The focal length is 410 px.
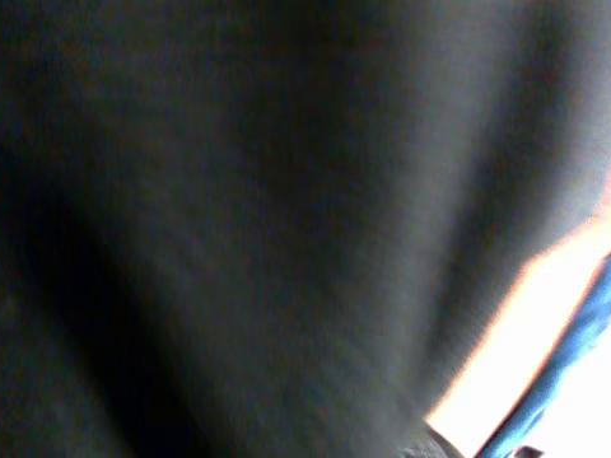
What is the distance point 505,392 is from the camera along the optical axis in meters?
0.426

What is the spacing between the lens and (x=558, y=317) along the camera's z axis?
42.4 cm

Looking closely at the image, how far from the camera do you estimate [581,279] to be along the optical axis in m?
0.418

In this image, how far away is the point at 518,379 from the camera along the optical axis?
431 millimetres

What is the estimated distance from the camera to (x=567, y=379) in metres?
0.488

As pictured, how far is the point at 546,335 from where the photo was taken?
427 millimetres

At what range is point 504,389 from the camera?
16.51 inches

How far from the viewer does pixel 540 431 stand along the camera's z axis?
1.658 ft

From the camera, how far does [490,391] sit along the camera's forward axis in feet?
1.294

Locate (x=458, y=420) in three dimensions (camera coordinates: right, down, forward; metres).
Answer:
(0.134, 0.168, 0.373)
